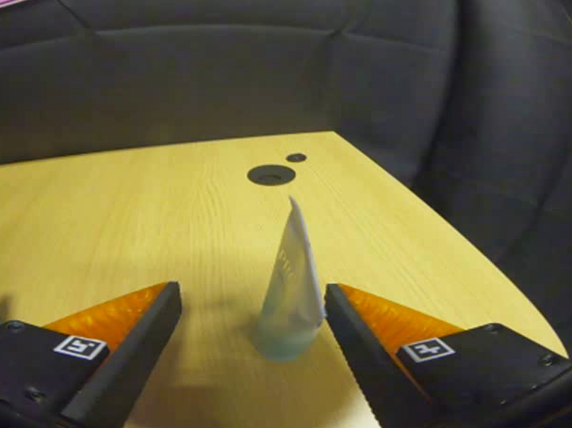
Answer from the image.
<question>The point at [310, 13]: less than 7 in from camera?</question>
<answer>No</answer>
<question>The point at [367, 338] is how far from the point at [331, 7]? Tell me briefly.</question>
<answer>Roughly 17.4 in in a straight line.</answer>
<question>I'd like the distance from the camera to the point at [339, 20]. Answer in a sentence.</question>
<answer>It's roughly 12.6 in from the lens.</answer>
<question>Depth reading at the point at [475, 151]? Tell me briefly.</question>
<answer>Roughly 20.9 in from the viewpoint.</answer>
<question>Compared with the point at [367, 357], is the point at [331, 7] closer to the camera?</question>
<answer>No</answer>
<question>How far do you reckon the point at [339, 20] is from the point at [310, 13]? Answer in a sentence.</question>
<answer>I'd say 2.0 in.</answer>
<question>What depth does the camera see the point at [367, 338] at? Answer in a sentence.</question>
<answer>Its depth is about 3.8 in.</answer>
